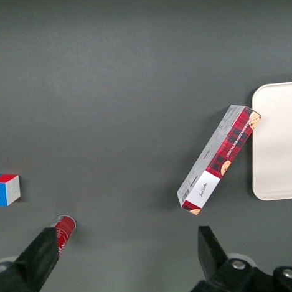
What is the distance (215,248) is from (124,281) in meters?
0.594

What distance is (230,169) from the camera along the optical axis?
0.563 m

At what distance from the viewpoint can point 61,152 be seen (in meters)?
0.560

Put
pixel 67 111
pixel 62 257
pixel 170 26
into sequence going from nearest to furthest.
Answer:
pixel 170 26 → pixel 67 111 → pixel 62 257

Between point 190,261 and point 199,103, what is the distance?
392 mm

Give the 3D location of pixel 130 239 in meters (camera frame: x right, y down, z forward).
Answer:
(-0.039, 0.234, 0.598)

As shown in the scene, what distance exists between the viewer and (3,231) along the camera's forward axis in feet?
1.965

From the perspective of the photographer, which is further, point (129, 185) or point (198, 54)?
point (129, 185)

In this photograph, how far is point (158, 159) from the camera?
1.838 ft

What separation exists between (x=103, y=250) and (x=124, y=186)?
0.180 meters

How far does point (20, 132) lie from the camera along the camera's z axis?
0.553 meters

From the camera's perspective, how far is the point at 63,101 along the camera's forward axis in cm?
53.9

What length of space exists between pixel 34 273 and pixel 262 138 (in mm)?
538

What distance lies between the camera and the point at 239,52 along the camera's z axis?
0.517 m

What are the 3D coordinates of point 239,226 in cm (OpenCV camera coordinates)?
(22.9, 19.8, 58.7)

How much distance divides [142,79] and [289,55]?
1.039 feet

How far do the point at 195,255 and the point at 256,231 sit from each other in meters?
0.161

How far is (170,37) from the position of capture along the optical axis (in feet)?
1.683

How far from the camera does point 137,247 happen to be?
23.70 inches

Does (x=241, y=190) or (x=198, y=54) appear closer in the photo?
(x=198, y=54)

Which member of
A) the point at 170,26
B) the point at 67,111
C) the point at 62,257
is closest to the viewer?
the point at 170,26

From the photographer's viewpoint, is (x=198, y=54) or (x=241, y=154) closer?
(x=198, y=54)

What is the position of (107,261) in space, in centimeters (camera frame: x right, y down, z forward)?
(-9.9, 29.5, 61.0)
